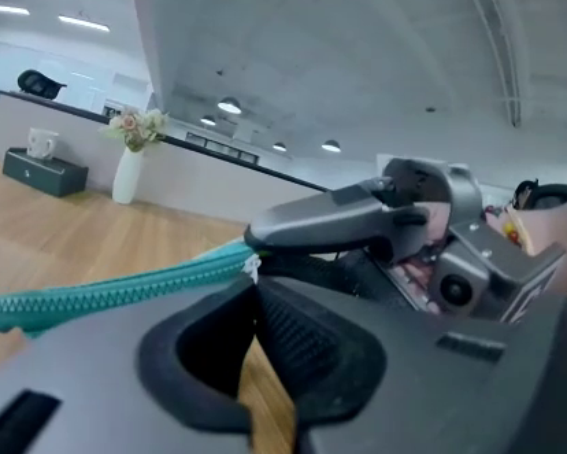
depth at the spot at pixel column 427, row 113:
3.619 m
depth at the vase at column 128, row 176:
0.512 m
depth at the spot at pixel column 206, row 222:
0.692 m
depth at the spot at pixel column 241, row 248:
0.116 m
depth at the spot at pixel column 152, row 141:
0.525 m
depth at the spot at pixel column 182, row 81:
4.030 m
